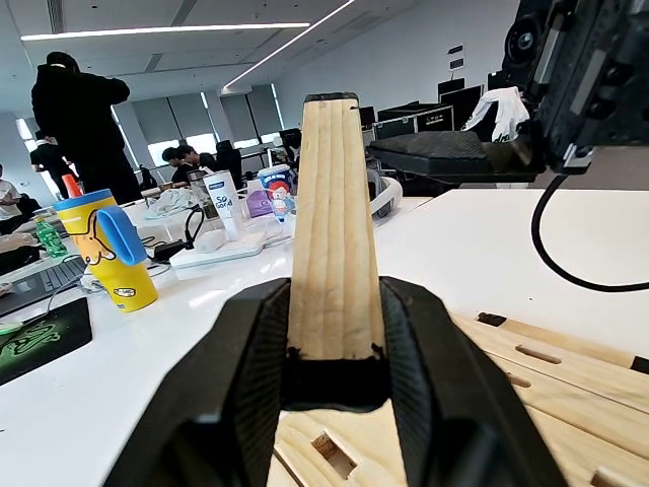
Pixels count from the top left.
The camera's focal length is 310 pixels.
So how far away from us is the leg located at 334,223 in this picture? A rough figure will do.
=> 11 cm.
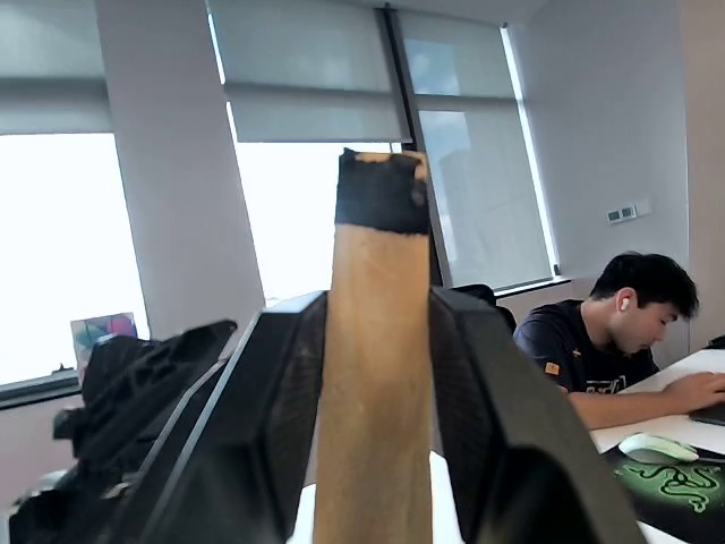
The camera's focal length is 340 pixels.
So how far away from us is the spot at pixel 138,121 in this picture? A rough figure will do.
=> 142 cm.
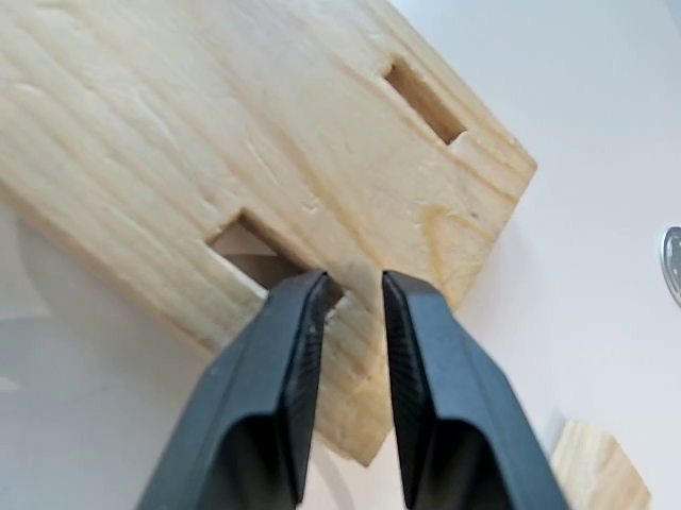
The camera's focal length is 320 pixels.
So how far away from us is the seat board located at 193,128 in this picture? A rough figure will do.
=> 9 cm.
